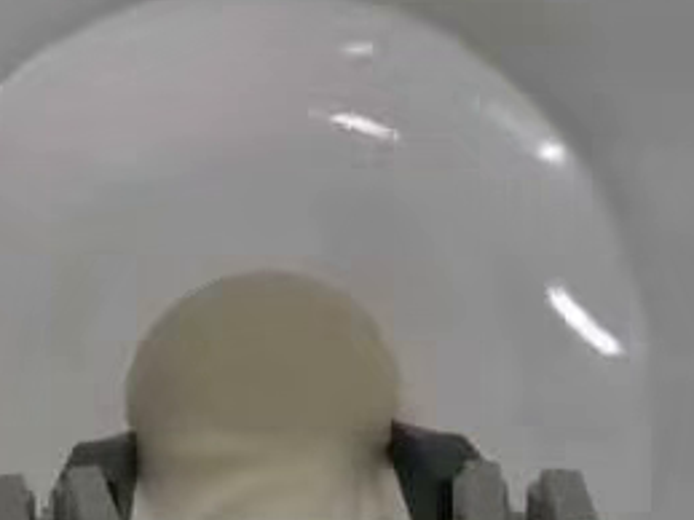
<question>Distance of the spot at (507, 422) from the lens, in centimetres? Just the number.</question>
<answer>38.4</answer>
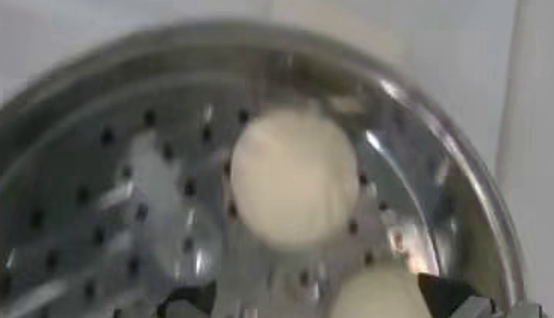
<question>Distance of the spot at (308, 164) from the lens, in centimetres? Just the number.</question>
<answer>26.2</answer>
